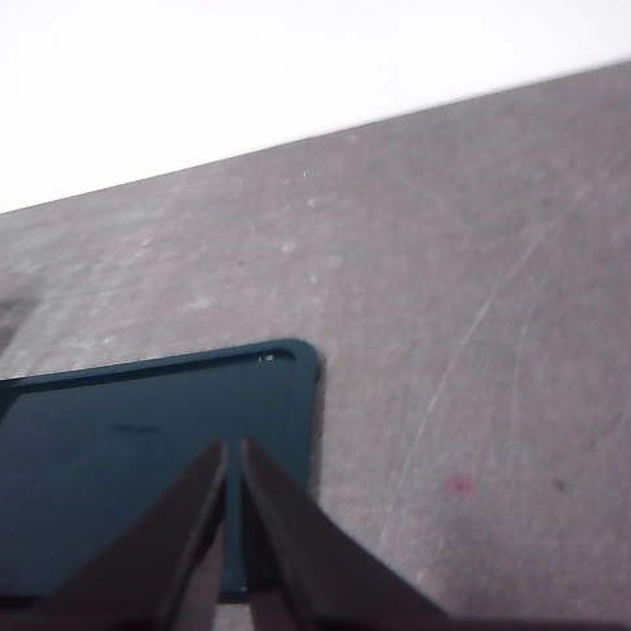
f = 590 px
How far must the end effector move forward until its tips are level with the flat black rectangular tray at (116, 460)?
Still 6.5 in.

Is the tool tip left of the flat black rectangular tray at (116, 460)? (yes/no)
No

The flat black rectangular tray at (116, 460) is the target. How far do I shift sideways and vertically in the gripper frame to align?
It's 2.4 in left and 4.7 in down in the gripper's frame.

